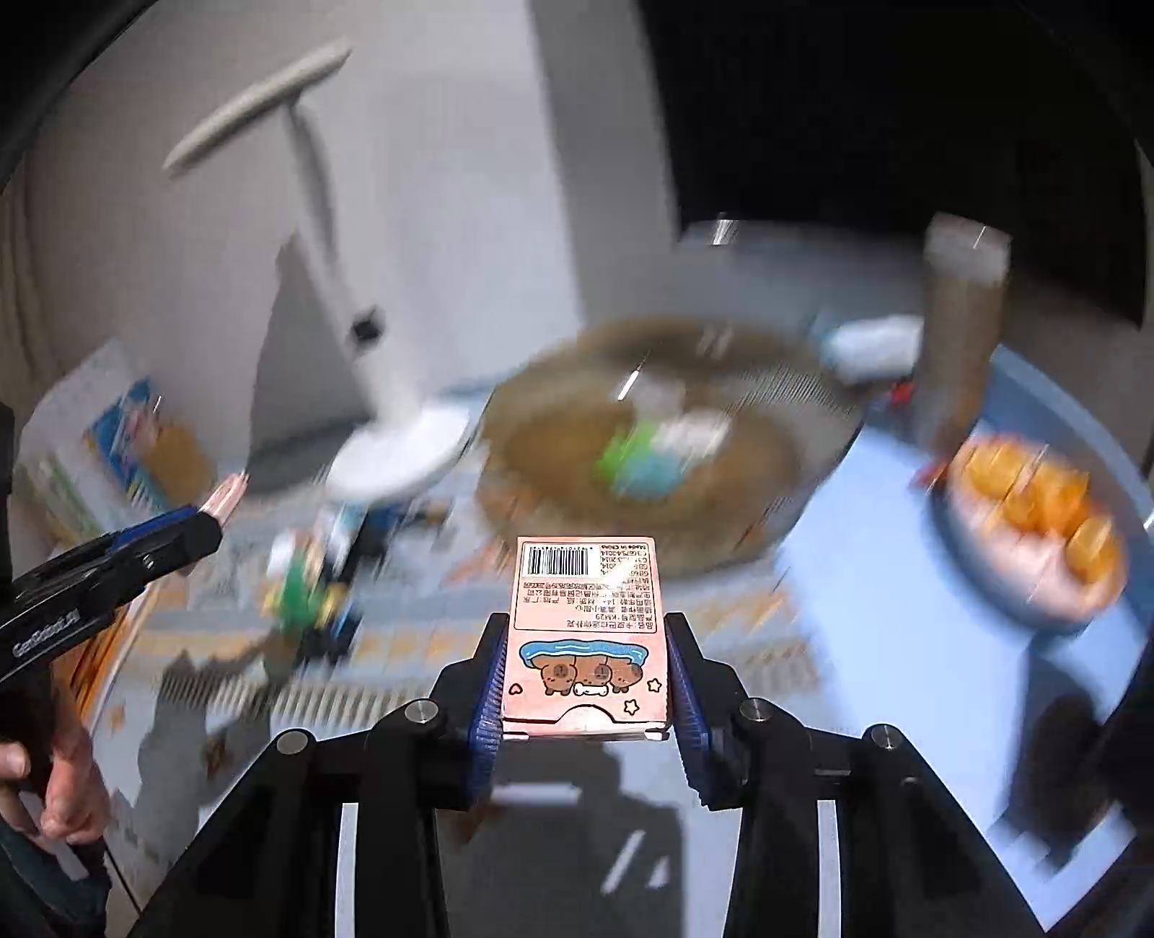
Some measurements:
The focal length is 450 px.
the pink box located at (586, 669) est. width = 3.7cm
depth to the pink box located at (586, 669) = 9.8cm
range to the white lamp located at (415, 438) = 41.7cm
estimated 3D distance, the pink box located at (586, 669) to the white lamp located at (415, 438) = 37.7cm
